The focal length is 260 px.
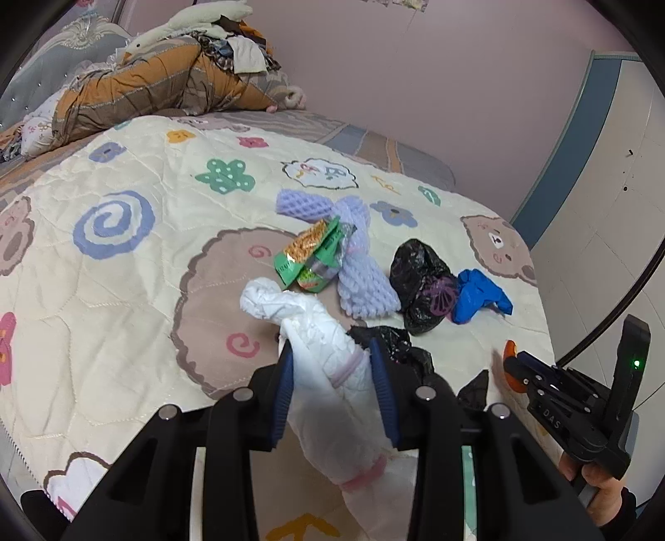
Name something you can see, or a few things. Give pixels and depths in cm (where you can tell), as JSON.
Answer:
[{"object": "wardrobe", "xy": [615, 175]}, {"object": "crumpled white plastic bag", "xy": [316, 333], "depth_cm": 11.2}, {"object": "green snack wrapper", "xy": [307, 252], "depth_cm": 22.2}]

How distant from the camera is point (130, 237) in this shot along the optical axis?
0.204 metres

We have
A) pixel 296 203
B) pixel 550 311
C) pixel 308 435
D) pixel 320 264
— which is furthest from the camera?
pixel 550 311

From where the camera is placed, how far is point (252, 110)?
3.528 ft

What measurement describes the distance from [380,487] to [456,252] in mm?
387

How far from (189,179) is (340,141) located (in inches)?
32.32

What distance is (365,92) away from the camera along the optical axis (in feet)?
4.188

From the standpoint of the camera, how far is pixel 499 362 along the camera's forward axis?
24.6 cm

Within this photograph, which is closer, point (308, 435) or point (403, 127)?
point (308, 435)

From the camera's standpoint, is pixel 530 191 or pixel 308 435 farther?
pixel 530 191

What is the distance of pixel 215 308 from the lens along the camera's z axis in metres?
0.190

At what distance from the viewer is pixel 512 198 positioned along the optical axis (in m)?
1.396

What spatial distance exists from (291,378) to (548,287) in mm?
1427

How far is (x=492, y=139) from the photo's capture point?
121.0cm

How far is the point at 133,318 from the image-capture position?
155 millimetres

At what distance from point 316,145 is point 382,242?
0.420 meters

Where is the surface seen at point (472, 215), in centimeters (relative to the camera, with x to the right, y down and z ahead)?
(33.4, -16.2, 53.2)

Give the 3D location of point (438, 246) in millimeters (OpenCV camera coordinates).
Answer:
(169, -59, 382)
